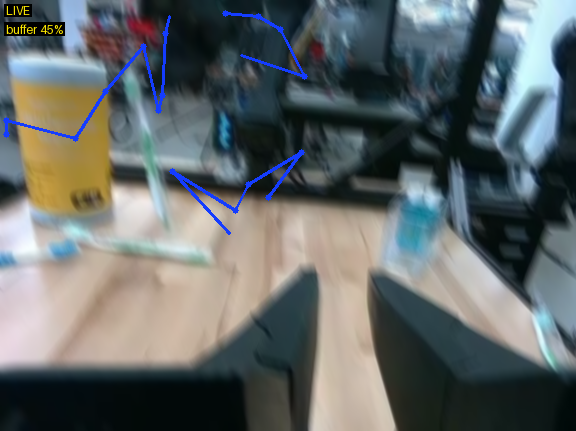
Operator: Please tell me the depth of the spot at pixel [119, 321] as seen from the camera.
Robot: 331 millimeters
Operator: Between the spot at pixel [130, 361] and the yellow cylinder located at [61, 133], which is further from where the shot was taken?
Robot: the yellow cylinder located at [61, 133]
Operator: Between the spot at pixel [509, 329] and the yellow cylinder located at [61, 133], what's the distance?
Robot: 521 millimeters
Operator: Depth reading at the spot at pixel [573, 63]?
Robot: 685 millimeters
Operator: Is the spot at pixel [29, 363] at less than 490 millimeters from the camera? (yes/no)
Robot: yes
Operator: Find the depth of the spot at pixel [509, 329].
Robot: 372 millimeters
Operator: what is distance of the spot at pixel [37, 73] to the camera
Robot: 418 millimeters
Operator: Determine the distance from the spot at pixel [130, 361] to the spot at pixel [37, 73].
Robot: 319 millimeters
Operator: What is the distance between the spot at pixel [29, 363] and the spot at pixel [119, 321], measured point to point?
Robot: 65 millimeters
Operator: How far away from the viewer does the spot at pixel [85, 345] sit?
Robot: 307 millimeters
